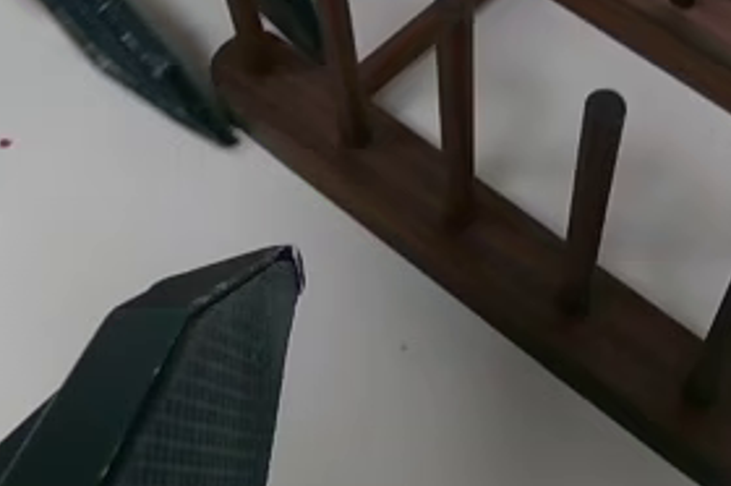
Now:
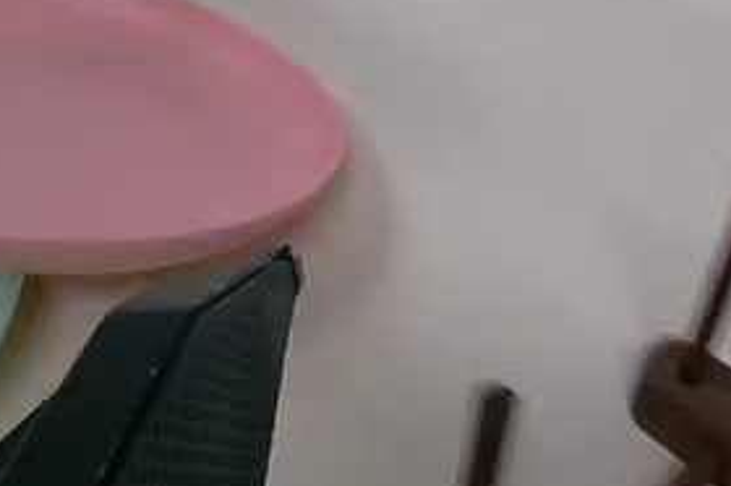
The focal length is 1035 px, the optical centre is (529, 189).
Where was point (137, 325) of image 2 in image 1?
on the gripper
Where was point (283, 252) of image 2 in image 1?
on the gripper
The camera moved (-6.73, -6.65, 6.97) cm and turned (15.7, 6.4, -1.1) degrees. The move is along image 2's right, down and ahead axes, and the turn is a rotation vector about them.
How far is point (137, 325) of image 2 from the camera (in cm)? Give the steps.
Match in image 1: it moves with the camera, so can't triangulate
Estimated depth ≈ 7.9 cm
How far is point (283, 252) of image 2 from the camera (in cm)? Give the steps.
Match in image 1: it moves with the camera, so can't triangulate
Estimated depth ≈ 10.3 cm
